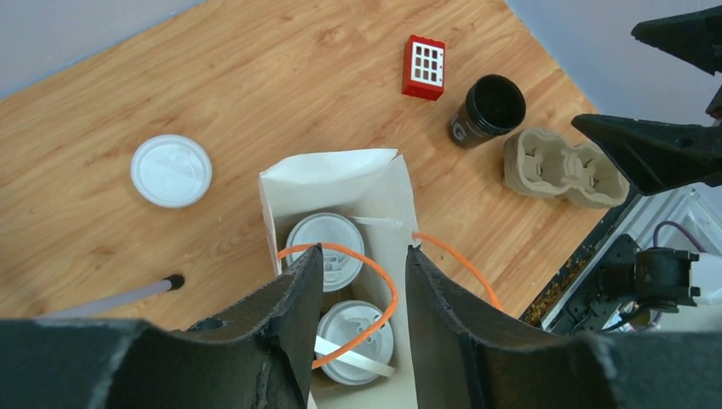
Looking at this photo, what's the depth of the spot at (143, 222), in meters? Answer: The depth is 0.483 m.
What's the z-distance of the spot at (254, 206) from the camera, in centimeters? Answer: The depth is 52.4 cm.
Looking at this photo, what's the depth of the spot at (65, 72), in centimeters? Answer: That's 50.0 cm.
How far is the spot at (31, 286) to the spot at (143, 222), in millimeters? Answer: 139 mm or so.
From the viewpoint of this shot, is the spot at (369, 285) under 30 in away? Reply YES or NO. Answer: YES
